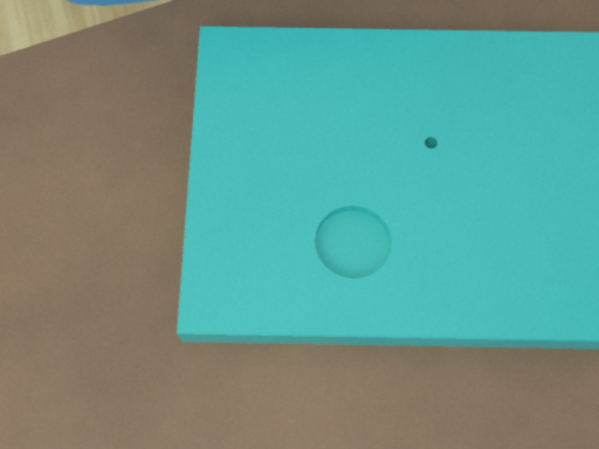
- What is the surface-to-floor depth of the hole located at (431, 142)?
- about 0.6 centimetres
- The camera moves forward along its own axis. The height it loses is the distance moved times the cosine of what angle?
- about 20 degrees
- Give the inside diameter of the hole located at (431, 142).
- about 0.4 centimetres
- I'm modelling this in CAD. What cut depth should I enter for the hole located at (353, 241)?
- about 0.5 centimetres
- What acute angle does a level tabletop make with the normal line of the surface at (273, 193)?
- about 90 degrees
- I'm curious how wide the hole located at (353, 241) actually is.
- about 2.5 centimetres
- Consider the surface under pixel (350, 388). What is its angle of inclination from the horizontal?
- about 0 degrees
